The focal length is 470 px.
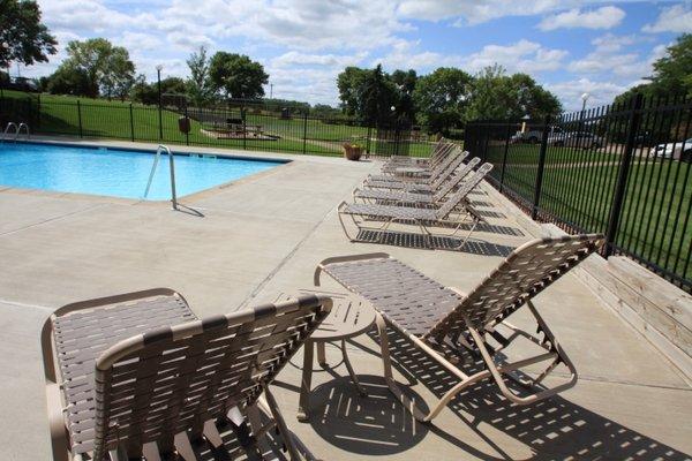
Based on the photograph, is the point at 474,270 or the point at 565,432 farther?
the point at 474,270

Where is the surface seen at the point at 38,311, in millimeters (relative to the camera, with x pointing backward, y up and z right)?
(-3699, -643, -2430)

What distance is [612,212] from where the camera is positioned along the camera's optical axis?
4922 millimetres

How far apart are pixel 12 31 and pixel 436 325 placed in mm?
57494

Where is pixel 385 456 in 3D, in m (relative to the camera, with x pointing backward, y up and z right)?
(-2.35, -1.14, 0.20)

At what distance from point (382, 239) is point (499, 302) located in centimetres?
367

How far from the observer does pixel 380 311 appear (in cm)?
299

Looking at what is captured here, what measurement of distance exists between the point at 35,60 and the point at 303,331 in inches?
2396

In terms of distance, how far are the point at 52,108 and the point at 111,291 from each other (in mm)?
32380

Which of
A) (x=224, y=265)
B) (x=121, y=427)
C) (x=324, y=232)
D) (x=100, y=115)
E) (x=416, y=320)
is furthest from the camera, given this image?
(x=100, y=115)

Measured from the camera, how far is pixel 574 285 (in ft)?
16.4

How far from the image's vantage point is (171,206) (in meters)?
7.55

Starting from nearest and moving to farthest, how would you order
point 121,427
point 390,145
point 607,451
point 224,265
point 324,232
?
point 121,427
point 607,451
point 224,265
point 324,232
point 390,145

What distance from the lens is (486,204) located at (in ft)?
32.6

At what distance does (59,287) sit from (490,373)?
12.3 feet

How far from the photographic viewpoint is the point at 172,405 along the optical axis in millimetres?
1638

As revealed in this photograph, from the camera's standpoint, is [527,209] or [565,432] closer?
[565,432]

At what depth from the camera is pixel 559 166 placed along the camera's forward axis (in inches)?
279

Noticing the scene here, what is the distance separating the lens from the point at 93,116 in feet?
102

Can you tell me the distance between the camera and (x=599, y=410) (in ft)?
9.23

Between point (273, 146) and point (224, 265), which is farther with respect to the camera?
point (273, 146)

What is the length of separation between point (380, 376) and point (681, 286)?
2700 millimetres

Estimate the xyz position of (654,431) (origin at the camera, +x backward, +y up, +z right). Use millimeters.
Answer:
(-2633, -1132, 1736)
